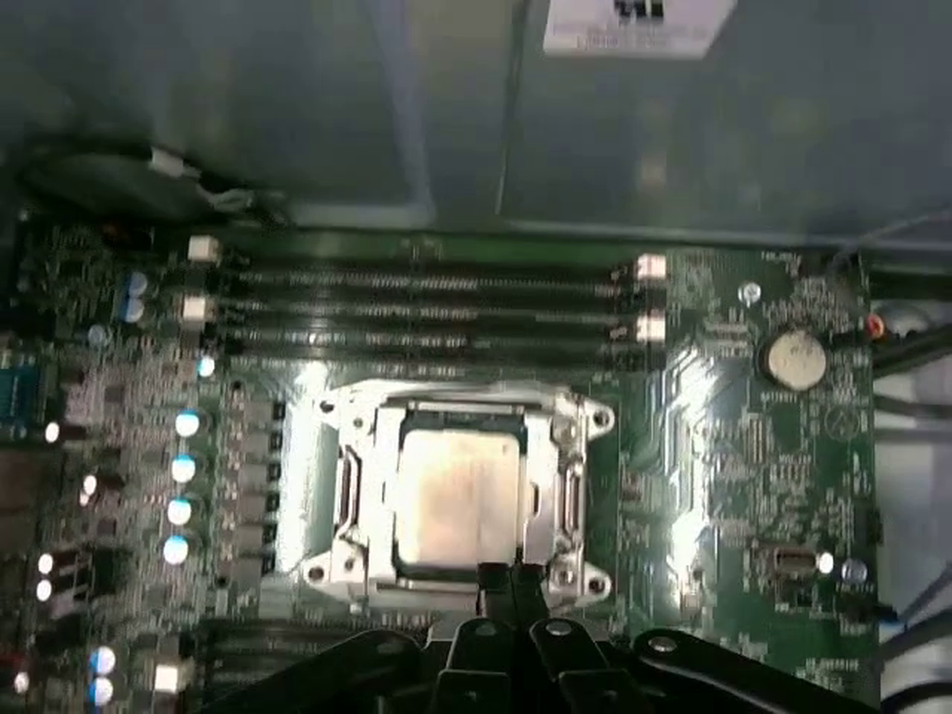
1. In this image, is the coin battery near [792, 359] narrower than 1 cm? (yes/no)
No
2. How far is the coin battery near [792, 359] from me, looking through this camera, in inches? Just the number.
7.9
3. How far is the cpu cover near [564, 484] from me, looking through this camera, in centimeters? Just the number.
19.5
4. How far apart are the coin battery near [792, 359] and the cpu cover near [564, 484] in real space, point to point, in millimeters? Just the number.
89
